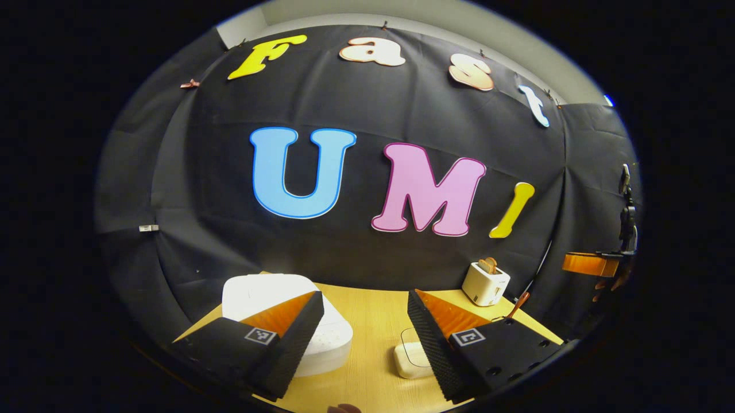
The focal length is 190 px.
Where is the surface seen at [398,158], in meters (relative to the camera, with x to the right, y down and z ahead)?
(0.090, -0.170, 0.502)

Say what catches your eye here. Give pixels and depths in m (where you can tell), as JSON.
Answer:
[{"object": "table", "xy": [373, 310], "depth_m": 0.560}, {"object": "rice cooker", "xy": [270, 298]}]

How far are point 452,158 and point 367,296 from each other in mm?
639

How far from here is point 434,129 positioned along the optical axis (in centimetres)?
48.9

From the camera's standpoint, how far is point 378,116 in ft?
1.563

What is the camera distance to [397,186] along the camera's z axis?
1.728 ft

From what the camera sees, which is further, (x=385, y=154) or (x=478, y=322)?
(x=385, y=154)

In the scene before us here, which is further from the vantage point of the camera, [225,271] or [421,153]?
[225,271]

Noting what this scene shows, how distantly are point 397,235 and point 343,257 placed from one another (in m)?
0.206

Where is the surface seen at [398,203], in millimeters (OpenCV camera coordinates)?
(95, -23, 543)

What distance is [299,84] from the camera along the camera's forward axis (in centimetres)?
43.3

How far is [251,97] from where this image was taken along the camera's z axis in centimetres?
42.1

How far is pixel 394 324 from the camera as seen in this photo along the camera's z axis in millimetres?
479

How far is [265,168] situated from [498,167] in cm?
76.8

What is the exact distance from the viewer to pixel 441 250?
61.3 cm

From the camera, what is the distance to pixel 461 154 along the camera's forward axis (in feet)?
1.649

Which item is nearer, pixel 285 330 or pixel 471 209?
pixel 285 330

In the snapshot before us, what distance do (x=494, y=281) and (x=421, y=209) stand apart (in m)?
0.426
